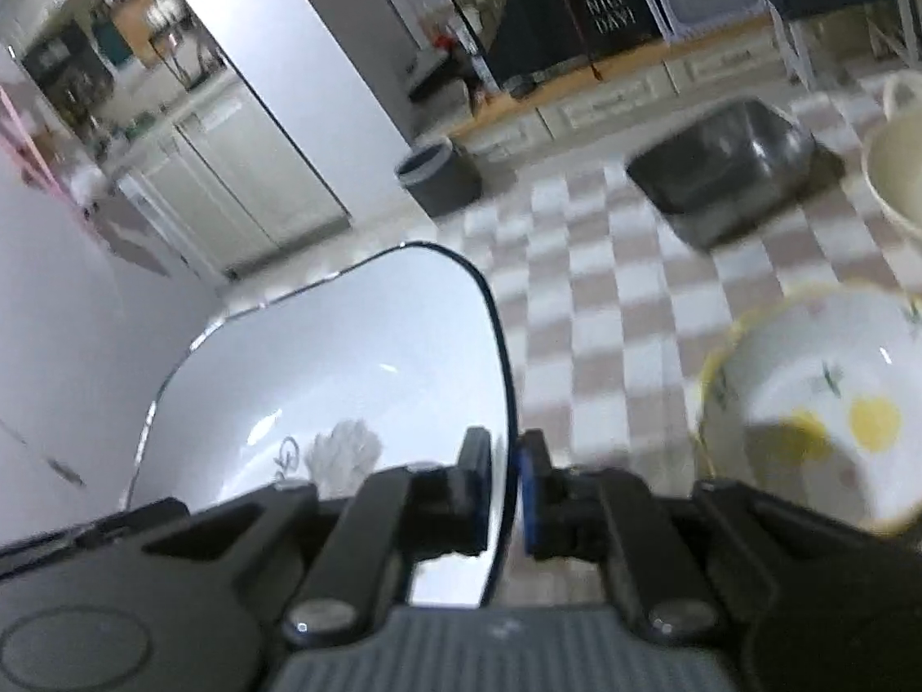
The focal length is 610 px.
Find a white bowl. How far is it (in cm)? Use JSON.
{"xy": [841, 401], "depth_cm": 29.0}
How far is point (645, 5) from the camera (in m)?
1.828
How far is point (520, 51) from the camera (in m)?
2.043
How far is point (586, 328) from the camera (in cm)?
44.1
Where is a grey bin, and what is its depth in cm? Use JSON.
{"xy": [438, 173], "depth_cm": 209.2}
